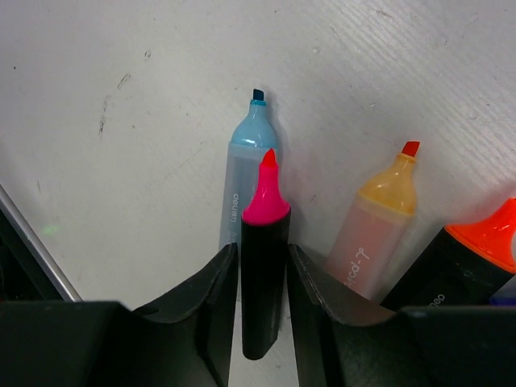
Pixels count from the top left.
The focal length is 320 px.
[request] Robot self-check: advance 0.83 centimetres in gripper direction; still short of the uncapped pale blue highlighter at pixel (242, 173)?
[reply] Yes.
[request] Should the TCP slide left or right to align with the uncapped pale orange highlighter at pixel (377, 226)?
[reply] The uncapped pale orange highlighter at pixel (377, 226)? right.
[request] Tell me the sideways distance I'd have to cover to line up with the uncapped pale blue highlighter at pixel (242, 173).
[reply] 0.9 centimetres left, more or less.
[request] Depth of the uncapped pale orange highlighter at pixel (377, 226) from the viewer?
[reply] Approximately 12.5 centimetres.
